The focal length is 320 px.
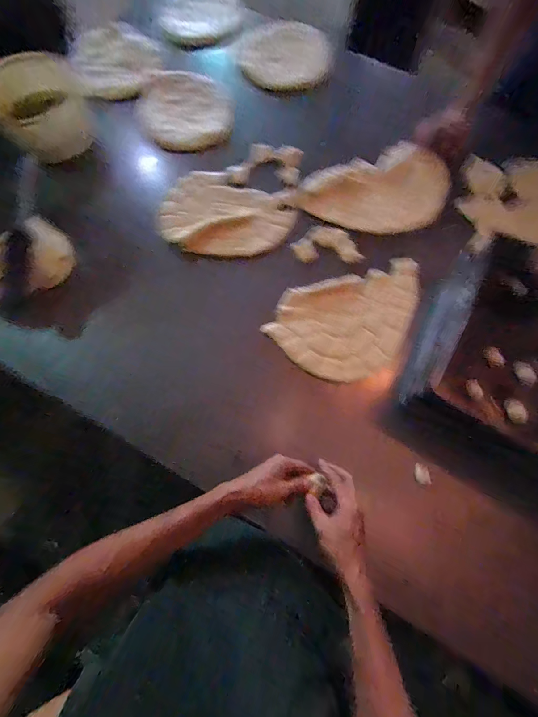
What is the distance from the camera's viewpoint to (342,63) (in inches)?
38.67

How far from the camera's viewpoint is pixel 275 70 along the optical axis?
0.987 m

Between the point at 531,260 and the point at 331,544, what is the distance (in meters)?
0.601

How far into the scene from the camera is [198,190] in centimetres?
80.8

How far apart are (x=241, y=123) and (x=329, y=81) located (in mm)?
298

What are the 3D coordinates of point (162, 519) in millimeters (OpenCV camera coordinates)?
(-135, 204, 407)

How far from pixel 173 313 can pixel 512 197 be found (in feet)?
2.759

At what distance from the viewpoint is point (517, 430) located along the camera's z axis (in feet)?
1.781

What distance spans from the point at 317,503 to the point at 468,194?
31.99 inches

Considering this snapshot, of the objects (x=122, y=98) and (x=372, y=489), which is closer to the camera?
(x=372, y=489)

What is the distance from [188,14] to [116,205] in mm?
644

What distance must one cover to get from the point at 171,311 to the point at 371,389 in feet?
1.548

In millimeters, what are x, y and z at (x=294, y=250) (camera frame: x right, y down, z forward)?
(60, -252, 748)

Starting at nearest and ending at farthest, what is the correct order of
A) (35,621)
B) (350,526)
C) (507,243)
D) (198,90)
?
(35,621), (350,526), (507,243), (198,90)

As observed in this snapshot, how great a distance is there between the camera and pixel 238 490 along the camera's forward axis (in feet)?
1.446

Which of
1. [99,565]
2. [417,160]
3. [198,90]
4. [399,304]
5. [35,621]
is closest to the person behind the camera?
[35,621]

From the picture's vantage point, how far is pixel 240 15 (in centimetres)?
102.3

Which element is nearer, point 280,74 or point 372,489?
point 372,489

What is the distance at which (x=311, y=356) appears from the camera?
0.656 metres

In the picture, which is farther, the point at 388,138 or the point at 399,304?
the point at 388,138

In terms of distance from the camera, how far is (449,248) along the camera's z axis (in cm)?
74.0

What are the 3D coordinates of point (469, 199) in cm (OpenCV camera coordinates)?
(49.2, -39.1, 78.8)

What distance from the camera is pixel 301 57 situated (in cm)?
99.8
